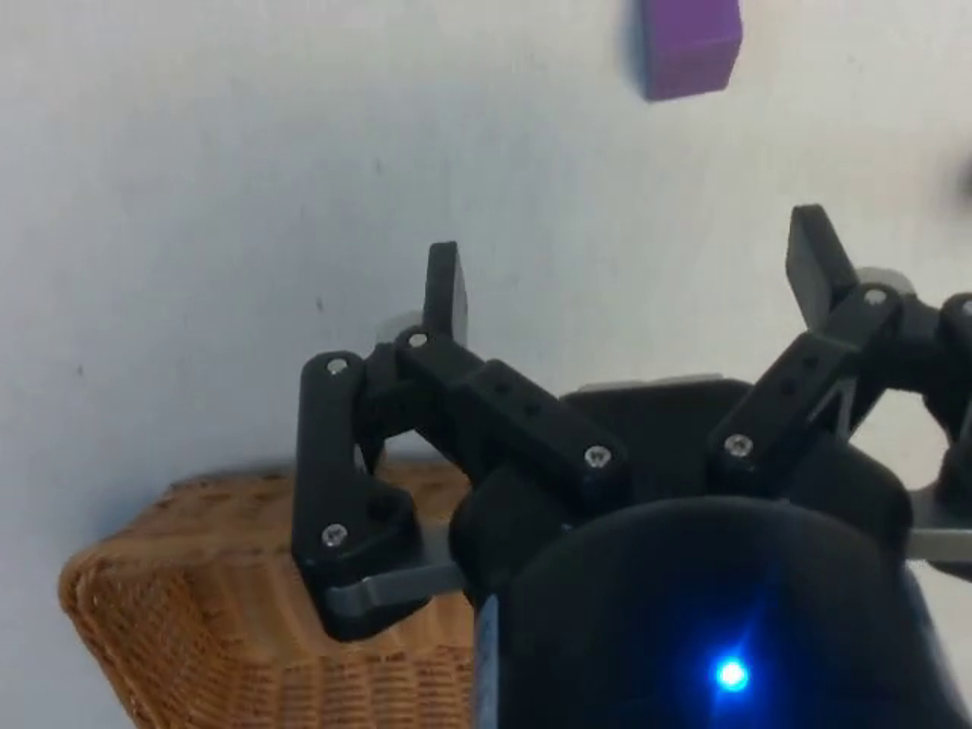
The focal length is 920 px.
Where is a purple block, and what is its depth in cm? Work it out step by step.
Location: (693, 37)
Endpoints: (646, 50), (738, 50)
Size in pixels = 738 - 646 = 92 px
Actual size ≈ 3.0 cm
Depth = focal length · actual size / size in pixels = 920 · 3.0 / 92 = 30.0 cm
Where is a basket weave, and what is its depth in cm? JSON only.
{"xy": [190, 608], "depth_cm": 48.1}
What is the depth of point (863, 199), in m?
0.368
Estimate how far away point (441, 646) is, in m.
0.521
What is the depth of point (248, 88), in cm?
33.6
